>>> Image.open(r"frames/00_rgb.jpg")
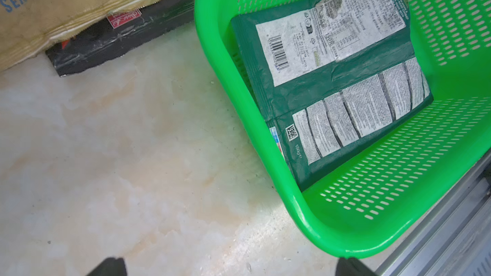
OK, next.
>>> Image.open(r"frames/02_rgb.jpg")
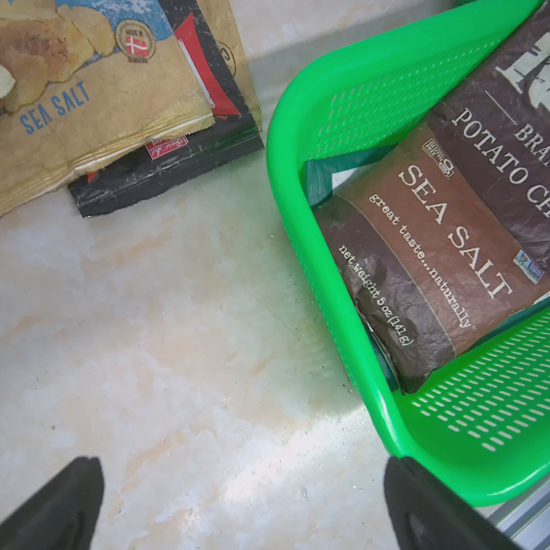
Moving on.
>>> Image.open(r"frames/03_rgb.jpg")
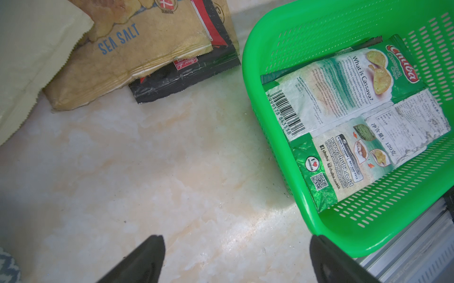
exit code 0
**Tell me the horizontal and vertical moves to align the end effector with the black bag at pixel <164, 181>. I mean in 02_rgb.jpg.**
Left by 5.4 cm, then up by 5.0 cm.

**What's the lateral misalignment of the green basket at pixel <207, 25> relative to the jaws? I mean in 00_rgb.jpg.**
Left by 1.2 cm.

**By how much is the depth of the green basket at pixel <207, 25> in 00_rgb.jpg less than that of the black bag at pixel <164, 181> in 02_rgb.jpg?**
7.0 cm.

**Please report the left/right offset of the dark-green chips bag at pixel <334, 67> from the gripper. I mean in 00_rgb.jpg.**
Right by 12.5 cm.

